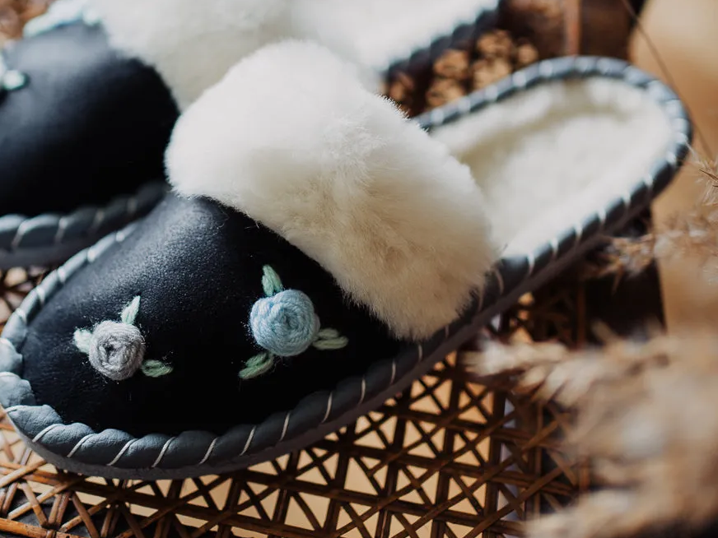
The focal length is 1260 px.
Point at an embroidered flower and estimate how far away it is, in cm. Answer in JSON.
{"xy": [285, 326], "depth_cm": 42.5}
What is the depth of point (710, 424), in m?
0.311
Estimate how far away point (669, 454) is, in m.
0.317
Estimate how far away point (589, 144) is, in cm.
53.7
